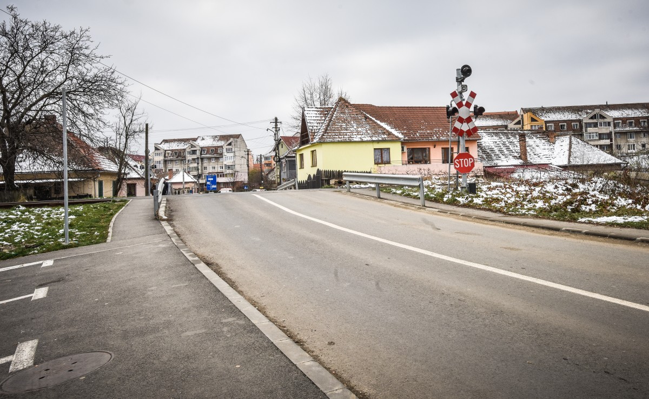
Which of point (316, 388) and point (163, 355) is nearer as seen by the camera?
point (316, 388)

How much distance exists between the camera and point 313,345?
3859 mm

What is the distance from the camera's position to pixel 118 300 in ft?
18.3

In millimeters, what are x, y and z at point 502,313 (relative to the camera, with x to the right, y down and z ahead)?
(1861, 1198, 4379)

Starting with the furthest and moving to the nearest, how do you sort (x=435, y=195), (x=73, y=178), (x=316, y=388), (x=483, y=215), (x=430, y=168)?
1. (x=430, y=168)
2. (x=73, y=178)
3. (x=435, y=195)
4. (x=483, y=215)
5. (x=316, y=388)

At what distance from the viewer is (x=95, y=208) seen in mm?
17359

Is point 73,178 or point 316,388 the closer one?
point 316,388

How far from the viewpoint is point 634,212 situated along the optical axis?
10.0 meters

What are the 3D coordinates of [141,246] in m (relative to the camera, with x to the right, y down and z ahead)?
(-4.15, 1.07, 9.49)

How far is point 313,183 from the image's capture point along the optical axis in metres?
34.3

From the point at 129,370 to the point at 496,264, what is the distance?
205 inches

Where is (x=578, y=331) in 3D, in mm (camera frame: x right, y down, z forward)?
(2349, 1215, 3857)

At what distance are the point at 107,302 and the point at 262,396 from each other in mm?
3550

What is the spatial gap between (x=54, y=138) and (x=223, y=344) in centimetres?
2180

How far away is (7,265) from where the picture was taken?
888cm

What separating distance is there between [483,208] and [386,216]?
311cm

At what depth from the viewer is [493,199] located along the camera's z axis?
44.2 ft

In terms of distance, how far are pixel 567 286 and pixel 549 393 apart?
8.92 ft

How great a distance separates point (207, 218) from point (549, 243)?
973 cm

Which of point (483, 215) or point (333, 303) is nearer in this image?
point (333, 303)

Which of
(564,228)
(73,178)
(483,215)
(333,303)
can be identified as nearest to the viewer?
(333,303)

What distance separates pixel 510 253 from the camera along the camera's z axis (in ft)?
23.4

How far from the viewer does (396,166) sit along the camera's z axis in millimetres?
32844
